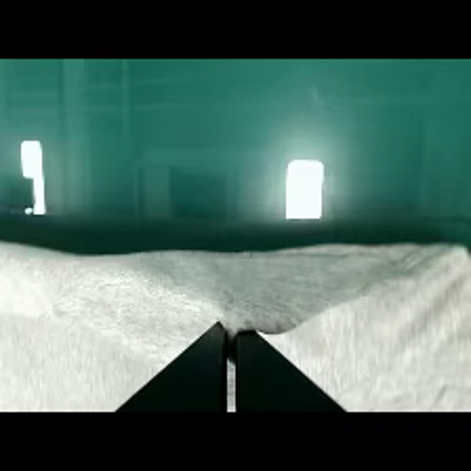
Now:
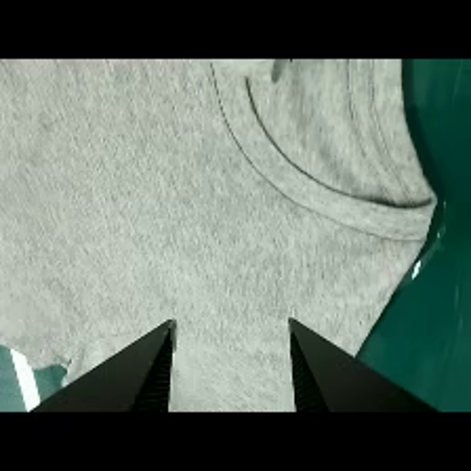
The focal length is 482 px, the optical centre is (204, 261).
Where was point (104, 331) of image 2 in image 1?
out of view
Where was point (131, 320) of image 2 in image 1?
out of view
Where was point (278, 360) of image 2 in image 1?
out of view
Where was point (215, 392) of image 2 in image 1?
out of view
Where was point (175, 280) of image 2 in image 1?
out of view
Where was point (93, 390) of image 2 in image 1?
on the gripper
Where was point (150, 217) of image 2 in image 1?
out of view
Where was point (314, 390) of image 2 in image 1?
on the gripper
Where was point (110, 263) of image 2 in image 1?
out of view
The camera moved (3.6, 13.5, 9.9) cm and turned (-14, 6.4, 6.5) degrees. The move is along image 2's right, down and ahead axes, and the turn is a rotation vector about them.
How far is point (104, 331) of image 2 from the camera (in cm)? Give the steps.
In image 1: out of view, so can't triangulate
Depth by eye ≈ 35.5 cm
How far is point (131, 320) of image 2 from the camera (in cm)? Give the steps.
In image 1: out of view, so can't triangulate
Depth by eye ≈ 33.7 cm
